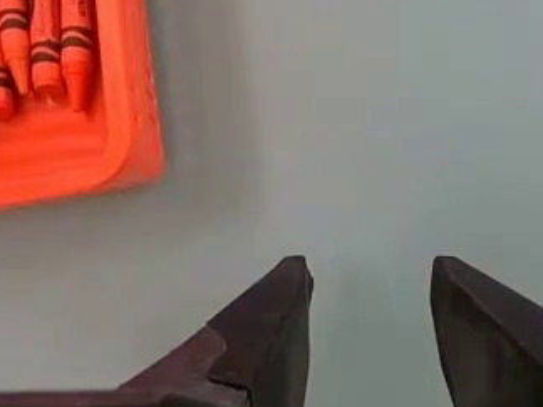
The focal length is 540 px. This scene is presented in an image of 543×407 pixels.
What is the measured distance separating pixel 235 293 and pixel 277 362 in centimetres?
7.9

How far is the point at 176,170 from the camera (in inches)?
6.17

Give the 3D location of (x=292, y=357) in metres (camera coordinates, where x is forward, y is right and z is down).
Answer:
(0.082, 0.003, 0.023)

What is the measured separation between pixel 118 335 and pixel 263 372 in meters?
0.10

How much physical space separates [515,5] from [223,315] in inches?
5.05

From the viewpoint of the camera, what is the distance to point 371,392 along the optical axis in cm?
14.1

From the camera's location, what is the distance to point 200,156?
15.6 cm

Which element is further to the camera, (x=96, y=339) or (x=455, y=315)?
(x=96, y=339)

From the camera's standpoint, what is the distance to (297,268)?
0.10m

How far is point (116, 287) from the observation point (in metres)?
0.15

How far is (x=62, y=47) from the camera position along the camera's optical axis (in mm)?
157

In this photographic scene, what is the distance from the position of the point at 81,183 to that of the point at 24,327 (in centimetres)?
7.6

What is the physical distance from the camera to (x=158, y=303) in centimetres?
15.2

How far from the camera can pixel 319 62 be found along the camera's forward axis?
156 millimetres

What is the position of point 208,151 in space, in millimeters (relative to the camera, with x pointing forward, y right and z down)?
(156, -17, -15)

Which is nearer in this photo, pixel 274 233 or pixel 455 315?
pixel 455 315

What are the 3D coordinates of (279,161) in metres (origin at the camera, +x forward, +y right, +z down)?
(0.153, 0.002, -0.012)

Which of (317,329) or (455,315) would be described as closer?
(455,315)

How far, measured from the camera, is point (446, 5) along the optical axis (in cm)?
15.3

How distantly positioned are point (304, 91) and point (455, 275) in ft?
0.26

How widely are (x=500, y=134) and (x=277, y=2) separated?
7.5 centimetres
